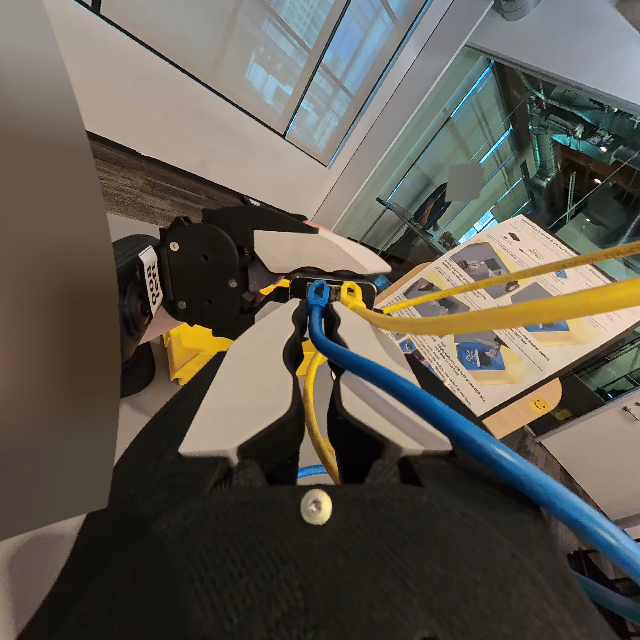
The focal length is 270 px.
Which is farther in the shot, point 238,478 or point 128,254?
point 128,254

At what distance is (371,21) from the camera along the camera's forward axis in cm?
248.4

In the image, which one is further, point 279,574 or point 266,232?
point 266,232

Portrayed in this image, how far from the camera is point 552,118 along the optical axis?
3.231 m

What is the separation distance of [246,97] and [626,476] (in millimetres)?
5294

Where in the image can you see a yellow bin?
(194, 349)

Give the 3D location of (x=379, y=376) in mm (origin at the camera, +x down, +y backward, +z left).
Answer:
(16, -76, -17)

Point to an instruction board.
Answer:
[502, 332]

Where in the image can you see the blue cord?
(427, 408)

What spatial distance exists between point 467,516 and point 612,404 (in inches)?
167.06

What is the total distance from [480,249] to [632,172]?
5.577 meters

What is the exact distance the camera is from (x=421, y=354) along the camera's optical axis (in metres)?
0.531

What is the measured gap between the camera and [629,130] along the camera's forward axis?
8.439 feet

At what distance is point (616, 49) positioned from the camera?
1944 millimetres

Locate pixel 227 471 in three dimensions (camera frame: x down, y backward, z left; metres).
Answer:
(0.035, -0.062, 0.021)

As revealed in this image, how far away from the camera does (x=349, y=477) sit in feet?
0.690

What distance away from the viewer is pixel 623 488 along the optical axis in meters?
2.792

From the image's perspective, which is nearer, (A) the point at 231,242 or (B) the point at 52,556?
(A) the point at 231,242

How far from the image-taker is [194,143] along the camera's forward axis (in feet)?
8.048

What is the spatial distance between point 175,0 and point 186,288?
286.6 centimetres
